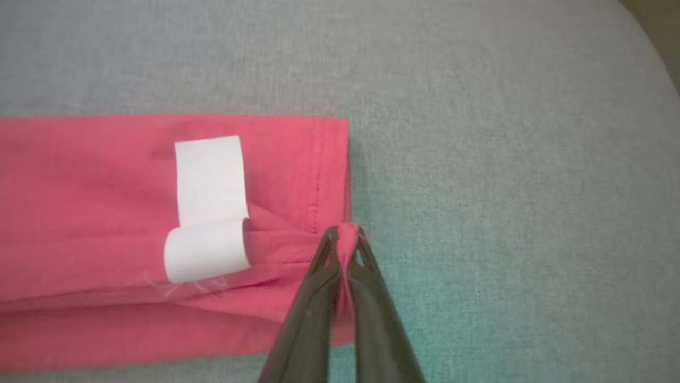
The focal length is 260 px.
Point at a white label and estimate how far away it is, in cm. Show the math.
Location: (210, 180)
Edge pixels: (178, 209), (247, 208)
Span in the image = √((247 − 178)² + (209 − 208)²) = 69 px
Physical span ≈ 2.6 cm
Depth = focal length × physical span / span in the image = 260 × 2.6 / 69 = 9.8 cm
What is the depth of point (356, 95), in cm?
15.3
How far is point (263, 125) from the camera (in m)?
0.124
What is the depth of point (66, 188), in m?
0.109
